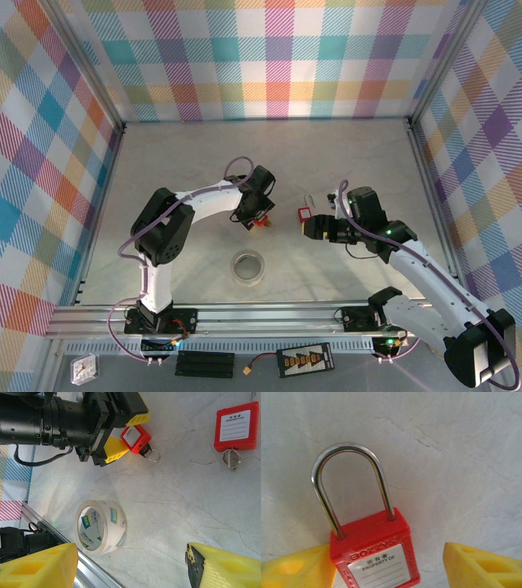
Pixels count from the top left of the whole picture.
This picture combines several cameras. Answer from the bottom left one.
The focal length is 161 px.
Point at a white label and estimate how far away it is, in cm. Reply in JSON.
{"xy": [236, 426], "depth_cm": 17.3}
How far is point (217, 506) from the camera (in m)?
0.200
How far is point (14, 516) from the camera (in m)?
0.690
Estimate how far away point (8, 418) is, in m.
0.151
